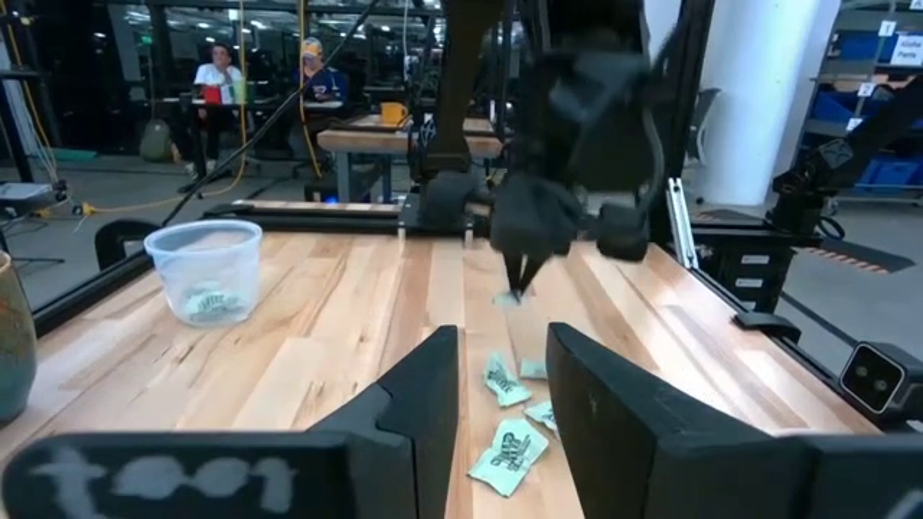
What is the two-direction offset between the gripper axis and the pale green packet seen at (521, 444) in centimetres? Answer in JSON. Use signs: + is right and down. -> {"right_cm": 2.9, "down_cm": 17.6}
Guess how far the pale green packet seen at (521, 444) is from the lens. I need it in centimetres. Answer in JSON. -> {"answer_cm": 32.7}
